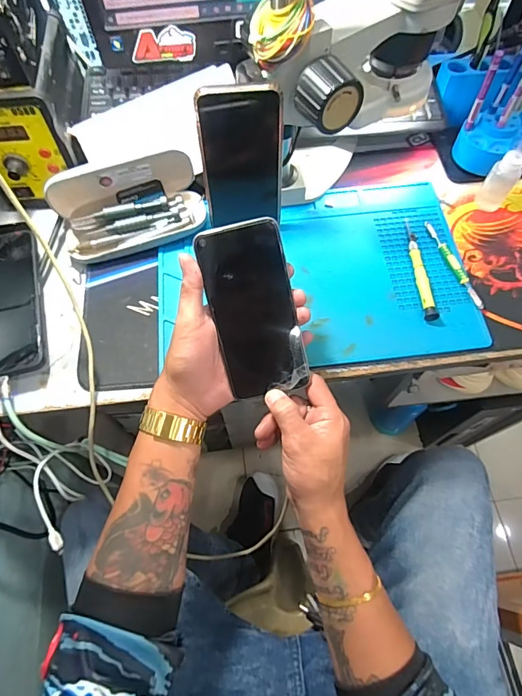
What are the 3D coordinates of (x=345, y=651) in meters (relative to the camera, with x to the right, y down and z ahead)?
(0.070, 0.251, 0.349)

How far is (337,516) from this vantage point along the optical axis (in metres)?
0.36

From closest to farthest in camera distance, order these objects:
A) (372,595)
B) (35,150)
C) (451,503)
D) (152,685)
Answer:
(152,685) < (372,595) < (35,150) < (451,503)

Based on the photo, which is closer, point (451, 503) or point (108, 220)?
point (108, 220)

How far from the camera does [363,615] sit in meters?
0.35

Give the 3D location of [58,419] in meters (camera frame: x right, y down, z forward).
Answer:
(-0.261, 0.092, 0.544)

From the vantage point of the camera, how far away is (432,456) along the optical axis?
59.0cm

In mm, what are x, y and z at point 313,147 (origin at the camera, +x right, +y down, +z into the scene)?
(66, -249, 525)

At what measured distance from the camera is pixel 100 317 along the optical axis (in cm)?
44.9

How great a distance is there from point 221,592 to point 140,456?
533 mm

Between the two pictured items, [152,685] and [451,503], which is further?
[451,503]

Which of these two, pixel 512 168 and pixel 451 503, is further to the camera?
pixel 451 503

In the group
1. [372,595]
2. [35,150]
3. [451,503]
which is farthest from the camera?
[451,503]

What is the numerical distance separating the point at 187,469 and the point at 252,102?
15.58 inches

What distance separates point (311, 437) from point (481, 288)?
26.1 centimetres

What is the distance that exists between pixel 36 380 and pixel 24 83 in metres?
0.28

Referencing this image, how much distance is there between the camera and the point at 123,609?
32.7 centimetres

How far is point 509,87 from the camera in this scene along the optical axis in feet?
1.53

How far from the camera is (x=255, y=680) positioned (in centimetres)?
45.4

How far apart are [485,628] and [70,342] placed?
545 millimetres

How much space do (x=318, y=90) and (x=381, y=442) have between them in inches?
36.36

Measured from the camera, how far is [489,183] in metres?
0.48

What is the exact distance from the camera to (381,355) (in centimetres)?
43.2
